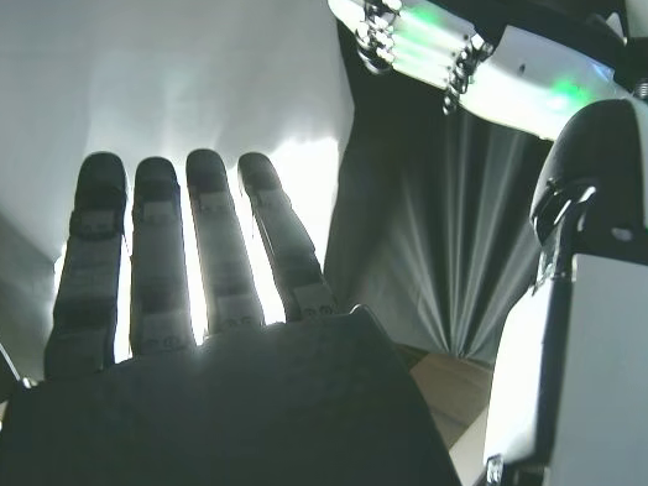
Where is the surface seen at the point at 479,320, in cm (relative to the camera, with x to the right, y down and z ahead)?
(32.5, 16.4, 82.1)

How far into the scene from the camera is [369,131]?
31.42 inches

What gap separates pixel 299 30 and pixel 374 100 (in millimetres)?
277

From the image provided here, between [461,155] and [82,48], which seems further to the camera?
[461,155]

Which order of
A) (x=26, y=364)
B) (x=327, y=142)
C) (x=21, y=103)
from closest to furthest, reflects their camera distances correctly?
(x=21, y=103), (x=26, y=364), (x=327, y=142)

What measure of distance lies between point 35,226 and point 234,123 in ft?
0.802

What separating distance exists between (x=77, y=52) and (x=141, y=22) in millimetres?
70

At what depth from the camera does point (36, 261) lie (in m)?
0.359

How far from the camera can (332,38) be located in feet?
1.875

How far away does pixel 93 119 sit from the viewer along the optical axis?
365 millimetres

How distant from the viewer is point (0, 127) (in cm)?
32.2

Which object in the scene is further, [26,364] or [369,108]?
[369,108]

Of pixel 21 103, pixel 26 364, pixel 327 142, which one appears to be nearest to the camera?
pixel 21 103

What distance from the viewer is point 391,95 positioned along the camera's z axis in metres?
0.766

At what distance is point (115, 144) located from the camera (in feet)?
1.254

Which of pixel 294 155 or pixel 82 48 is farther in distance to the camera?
pixel 294 155

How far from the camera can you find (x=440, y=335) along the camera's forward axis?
2.860 feet

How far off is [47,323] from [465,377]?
200.5 cm

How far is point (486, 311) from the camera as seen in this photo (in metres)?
0.807

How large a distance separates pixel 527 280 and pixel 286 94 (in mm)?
558

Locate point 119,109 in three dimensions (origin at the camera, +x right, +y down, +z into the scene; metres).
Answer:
(-0.200, -0.130, 0.379)

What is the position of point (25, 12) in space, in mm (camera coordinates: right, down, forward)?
(-250, -193, 319)

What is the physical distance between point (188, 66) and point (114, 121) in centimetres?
10.2
